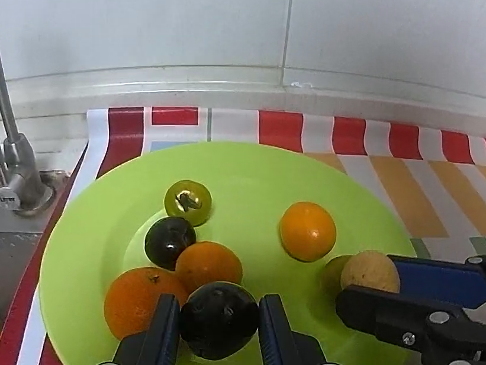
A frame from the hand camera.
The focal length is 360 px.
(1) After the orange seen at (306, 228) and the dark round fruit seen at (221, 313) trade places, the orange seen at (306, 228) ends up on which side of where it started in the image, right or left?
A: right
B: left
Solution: B: left
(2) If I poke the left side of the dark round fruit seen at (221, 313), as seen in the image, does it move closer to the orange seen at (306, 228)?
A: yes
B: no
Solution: A: yes
